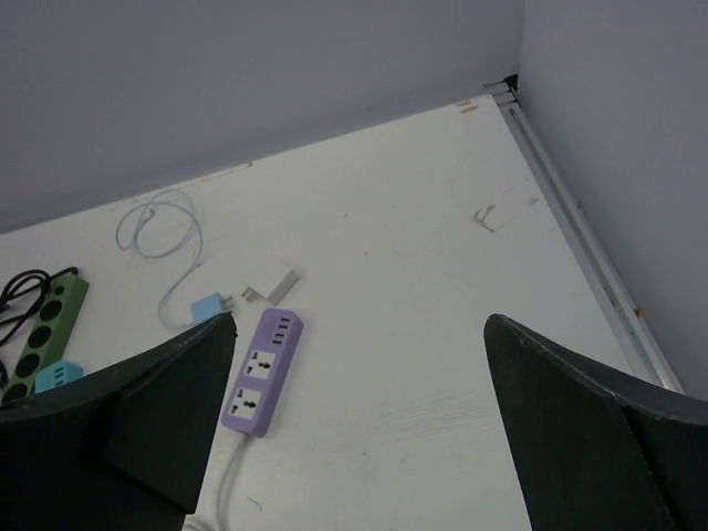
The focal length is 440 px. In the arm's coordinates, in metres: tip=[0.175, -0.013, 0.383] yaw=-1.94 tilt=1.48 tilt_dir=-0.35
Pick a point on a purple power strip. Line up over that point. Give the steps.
Purple power strip: at (249, 408)
Going straight down, the gripper lands at: (445, 486)
Gap right in the image ≈ -0.218 m
Gap up in the image ≈ 0.086 m
Image right, in the arm's axes = (cos(yaw), sin(yaw)) = (cos(-1.94), sin(-1.94)) = (-0.361, -0.933)
Image up, in the arm's axes = (-sin(yaw), cos(yaw)) = (0.933, -0.361)
Move = gap right · image right + gap up · image up = -0.218 · (-0.361, -0.933) + 0.086 · (0.933, -0.361) = (0.159, 0.172) m
New position = tip + move = (0.175, -0.013) + (0.159, 0.172) = (0.334, 0.159) m
Distance to move = √(0.159² + 0.172²) = 0.234 m
Lined up to begin with (within 0.02 m)? 0.234 ≥ 0.02, so no
